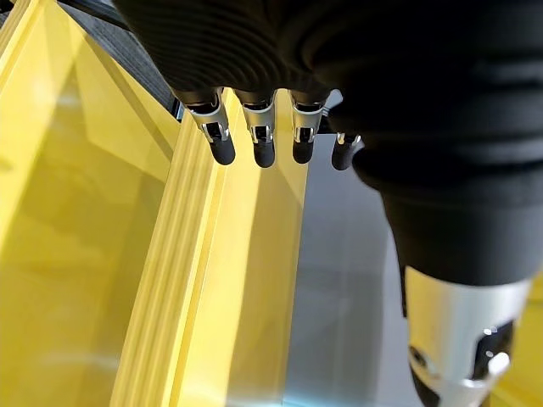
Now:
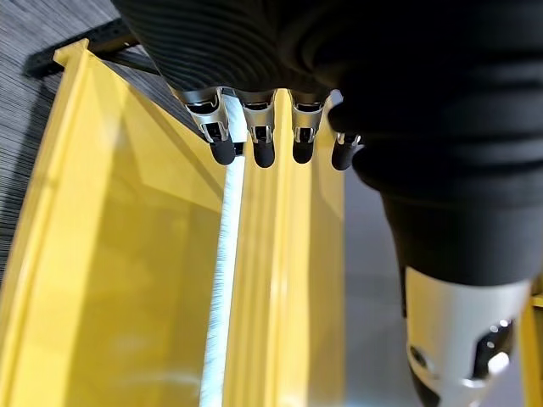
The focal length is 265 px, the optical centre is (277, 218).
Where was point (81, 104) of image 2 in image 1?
[26, 42]
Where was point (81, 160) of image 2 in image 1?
[16, 102]
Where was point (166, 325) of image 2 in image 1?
[100, 301]
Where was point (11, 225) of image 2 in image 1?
out of view
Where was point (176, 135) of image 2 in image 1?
[134, 100]
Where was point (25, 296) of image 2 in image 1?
out of view
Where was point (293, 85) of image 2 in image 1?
on the gripper
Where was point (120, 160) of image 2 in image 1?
[64, 112]
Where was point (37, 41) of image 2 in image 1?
out of view
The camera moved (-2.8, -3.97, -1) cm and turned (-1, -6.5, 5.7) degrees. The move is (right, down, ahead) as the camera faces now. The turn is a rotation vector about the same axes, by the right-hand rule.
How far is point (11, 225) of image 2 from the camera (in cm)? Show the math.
In image 1: out of view, so can't triangulate
Estimated depth ≈ 44.3 cm
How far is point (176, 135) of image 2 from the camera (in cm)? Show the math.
In image 1: (134, 100)
Lens distortion: small
Without the rotation = (134, 100) rotated by (1, 6.5, -5.7) degrees = (159, 114)
Shift in y = 114 − 135 = -21 px
Pixels from centre = 114 − 218 = -104 px
Depth = (focal length × move down − pixels from centre × move ahead) / shift = (265 × (-3.97) − (-104) × (-1)) / (-21) = (-1052.05 − 104) / (-21) = -1156.05 / (-21) = 55.0 cm
